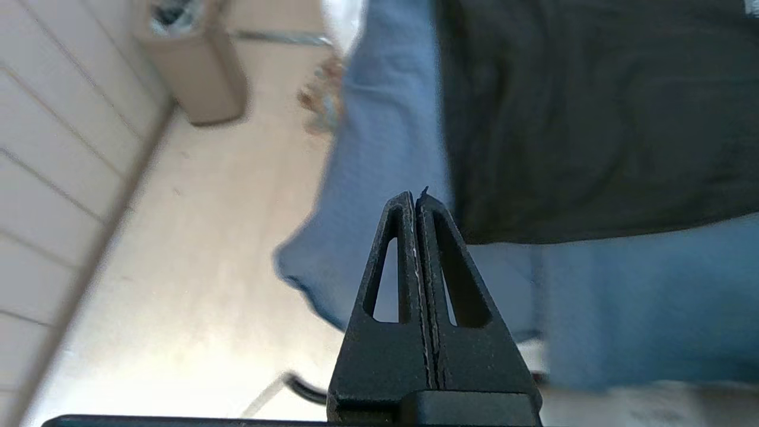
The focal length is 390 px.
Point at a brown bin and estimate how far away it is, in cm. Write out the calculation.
Location: (193, 57)
Endpoints: (158, 69), (231, 43)
Apparent size = √((231 - 158)² + (69 - 43)²) = 77 px
Physical size ≈ 20.7 cm
Distance = focal length × physical size / apparent size = 390 × 20.7 / 77 = 104.8 cm
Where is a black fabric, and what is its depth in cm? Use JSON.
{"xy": [602, 88], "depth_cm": 34.7}
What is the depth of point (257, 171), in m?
1.117
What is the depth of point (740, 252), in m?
0.283
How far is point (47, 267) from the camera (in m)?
0.843
